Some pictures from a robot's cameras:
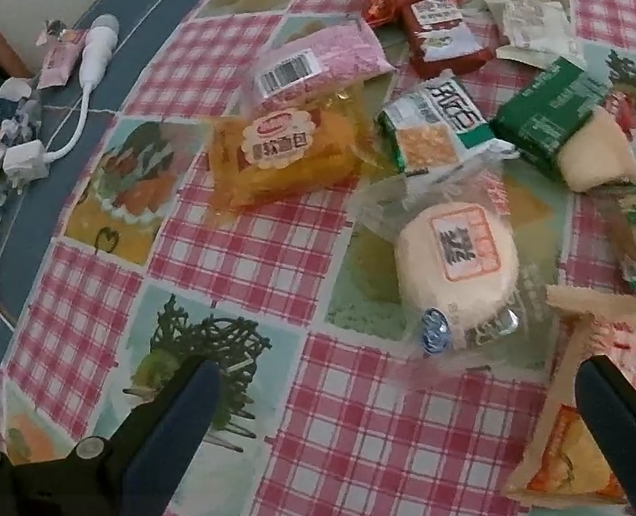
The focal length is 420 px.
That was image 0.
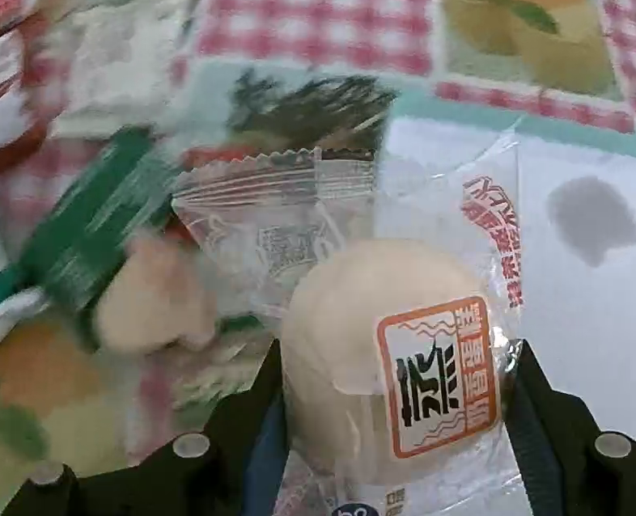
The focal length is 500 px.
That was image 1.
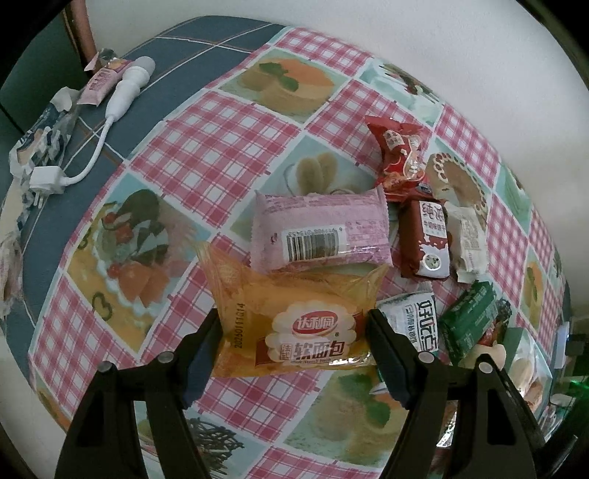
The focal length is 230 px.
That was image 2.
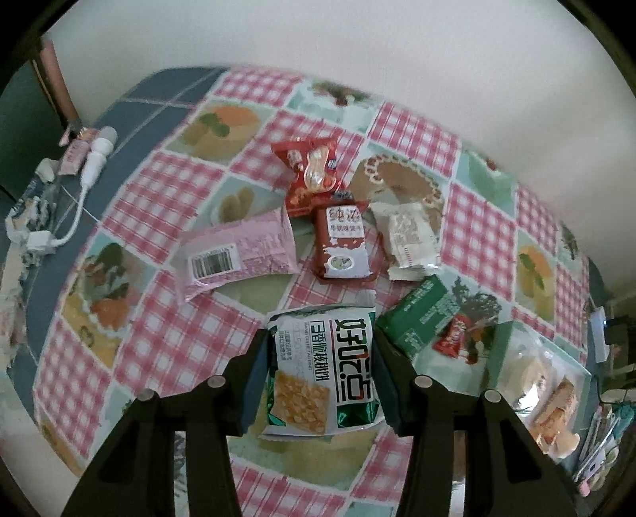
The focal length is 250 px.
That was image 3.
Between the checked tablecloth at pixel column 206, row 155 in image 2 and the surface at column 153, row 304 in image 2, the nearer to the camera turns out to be the surface at column 153, row 304 in image 2.
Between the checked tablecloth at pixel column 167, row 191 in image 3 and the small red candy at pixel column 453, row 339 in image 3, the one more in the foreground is the small red candy.
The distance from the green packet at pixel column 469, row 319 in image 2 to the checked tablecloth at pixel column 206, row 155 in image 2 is 0.276 m.
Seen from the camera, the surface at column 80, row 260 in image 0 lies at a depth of 0.289 m.
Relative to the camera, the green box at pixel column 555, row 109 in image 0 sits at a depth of 0.193 m.
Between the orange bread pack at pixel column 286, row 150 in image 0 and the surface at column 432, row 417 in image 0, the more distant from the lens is the orange bread pack at pixel column 286, row 150 in image 0.
